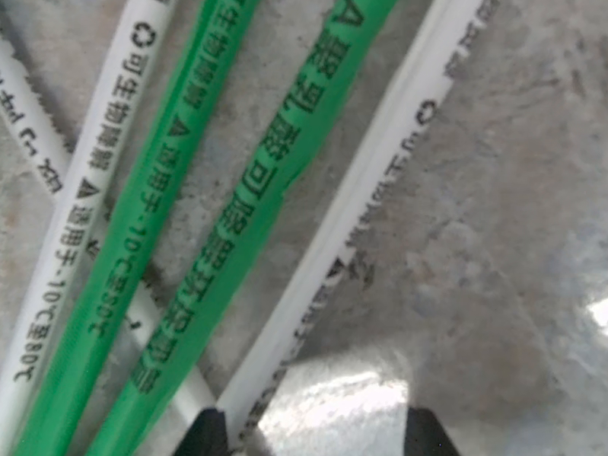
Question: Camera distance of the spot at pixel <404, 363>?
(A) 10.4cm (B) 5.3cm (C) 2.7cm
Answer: A

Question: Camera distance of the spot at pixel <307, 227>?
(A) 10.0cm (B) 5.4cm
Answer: A

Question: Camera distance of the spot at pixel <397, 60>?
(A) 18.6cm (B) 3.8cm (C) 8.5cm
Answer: C

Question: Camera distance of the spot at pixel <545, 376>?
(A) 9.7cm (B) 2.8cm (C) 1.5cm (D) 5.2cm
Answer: A

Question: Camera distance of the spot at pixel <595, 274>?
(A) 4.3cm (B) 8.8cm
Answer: B

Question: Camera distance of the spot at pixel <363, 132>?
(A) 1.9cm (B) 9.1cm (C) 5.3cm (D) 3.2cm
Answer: B

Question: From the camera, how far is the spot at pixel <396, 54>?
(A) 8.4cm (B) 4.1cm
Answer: A

